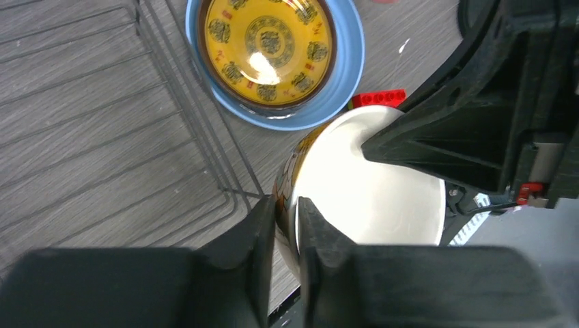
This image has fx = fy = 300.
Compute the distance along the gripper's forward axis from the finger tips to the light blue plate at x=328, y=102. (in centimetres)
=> 18.8 cm
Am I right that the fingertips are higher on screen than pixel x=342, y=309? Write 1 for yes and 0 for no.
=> 1
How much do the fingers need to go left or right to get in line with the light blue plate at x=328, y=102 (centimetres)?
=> right: 4.9 cm
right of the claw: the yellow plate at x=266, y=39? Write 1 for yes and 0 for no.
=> 0
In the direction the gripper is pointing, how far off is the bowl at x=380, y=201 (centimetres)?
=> 3.0 cm
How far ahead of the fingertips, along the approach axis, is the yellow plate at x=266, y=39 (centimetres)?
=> 22.3 cm
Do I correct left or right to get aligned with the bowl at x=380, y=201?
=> right
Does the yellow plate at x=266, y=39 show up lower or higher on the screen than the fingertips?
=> higher
